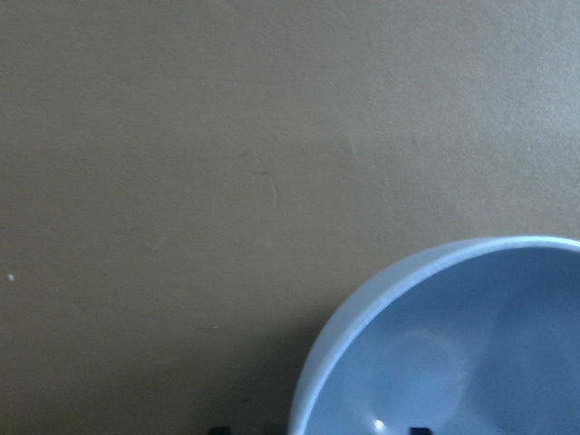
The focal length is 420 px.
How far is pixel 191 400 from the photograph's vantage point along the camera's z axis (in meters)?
0.168

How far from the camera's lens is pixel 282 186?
166 mm

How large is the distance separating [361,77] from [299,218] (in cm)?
6.1

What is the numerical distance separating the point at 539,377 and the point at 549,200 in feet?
0.246

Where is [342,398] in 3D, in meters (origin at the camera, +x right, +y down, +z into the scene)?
(0.019, 0.064, 0.151)

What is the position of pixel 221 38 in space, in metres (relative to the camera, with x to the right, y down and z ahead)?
(-0.026, -0.068, 0.157)

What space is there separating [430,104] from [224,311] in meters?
0.118

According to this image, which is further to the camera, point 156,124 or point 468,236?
point 468,236

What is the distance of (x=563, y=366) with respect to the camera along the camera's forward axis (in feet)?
0.514

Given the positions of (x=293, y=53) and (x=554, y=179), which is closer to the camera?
(x=293, y=53)

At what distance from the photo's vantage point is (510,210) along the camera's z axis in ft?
0.596

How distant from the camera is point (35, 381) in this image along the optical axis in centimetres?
15.8

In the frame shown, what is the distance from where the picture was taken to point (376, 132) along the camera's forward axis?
6.67 inches

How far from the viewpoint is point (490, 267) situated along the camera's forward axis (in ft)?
0.493

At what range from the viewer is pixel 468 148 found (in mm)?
176

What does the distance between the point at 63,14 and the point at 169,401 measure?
14.9 cm

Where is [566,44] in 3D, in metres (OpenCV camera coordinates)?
(0.118, -0.075, 0.179)

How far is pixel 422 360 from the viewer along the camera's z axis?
15.9cm

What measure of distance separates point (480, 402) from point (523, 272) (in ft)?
0.179

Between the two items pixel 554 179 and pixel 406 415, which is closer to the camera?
pixel 406 415
